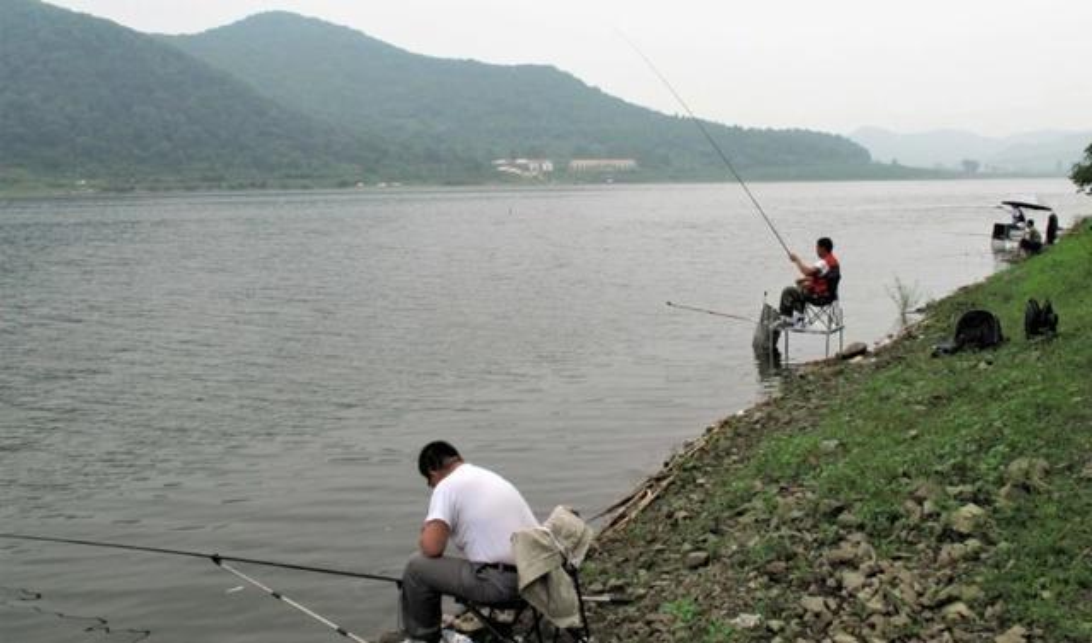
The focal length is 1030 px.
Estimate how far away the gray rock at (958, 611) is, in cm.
685.4
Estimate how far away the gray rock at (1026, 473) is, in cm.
848.4
